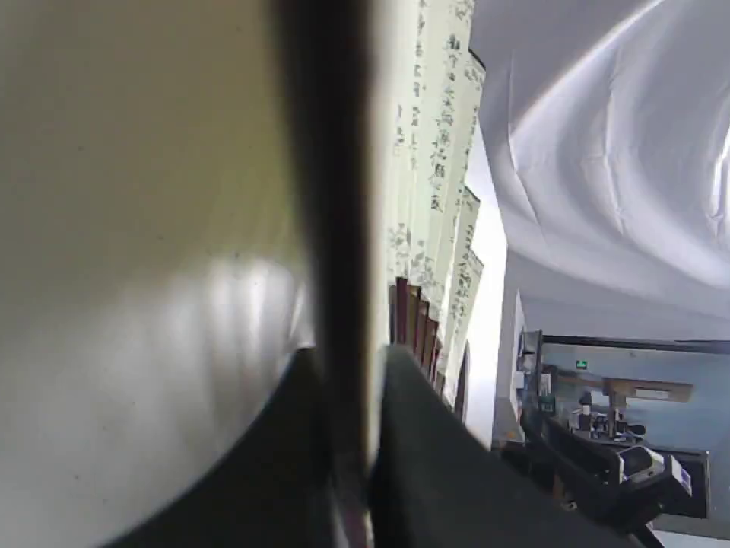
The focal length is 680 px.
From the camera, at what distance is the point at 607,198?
212.1 centimetres

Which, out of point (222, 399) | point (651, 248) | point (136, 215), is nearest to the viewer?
point (136, 215)

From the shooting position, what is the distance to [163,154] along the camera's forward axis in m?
0.16

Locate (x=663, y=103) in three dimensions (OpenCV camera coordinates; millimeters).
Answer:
(728, -417, 1695)

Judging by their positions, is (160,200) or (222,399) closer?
(160,200)

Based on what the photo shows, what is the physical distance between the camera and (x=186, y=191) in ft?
0.57

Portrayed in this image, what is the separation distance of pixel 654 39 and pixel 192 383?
62.01 inches

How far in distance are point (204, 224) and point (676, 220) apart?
2273 millimetres

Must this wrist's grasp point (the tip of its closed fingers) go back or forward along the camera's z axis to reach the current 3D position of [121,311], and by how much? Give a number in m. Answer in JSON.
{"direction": "forward", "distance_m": 0.030}

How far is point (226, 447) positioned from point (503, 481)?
0.14m

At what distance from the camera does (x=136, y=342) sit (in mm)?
160

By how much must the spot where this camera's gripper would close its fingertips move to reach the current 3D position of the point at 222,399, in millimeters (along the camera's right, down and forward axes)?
(-38, 14, 77)

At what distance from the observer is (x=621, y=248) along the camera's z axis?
2426mm

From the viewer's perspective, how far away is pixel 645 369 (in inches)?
213.07

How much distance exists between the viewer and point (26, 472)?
0.433ft

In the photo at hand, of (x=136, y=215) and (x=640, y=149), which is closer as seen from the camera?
(x=136, y=215)

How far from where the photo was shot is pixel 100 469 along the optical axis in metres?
0.15

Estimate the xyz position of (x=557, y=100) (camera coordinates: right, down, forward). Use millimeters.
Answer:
(477, -429, 1701)

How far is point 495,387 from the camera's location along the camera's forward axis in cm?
75.2

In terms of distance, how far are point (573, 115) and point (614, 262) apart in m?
0.94

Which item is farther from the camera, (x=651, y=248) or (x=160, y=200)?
(x=651, y=248)

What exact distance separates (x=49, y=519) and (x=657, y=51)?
165.3 centimetres

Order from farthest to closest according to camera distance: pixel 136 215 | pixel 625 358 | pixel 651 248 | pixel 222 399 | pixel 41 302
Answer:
pixel 625 358, pixel 651 248, pixel 222 399, pixel 136 215, pixel 41 302

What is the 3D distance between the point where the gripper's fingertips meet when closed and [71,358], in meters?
0.06

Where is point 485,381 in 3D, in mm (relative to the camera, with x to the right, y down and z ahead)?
(113, 101, 658)

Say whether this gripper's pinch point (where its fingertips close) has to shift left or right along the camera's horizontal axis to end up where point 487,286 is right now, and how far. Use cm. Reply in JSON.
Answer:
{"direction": "right", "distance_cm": 12.2}

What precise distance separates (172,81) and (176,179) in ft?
0.08
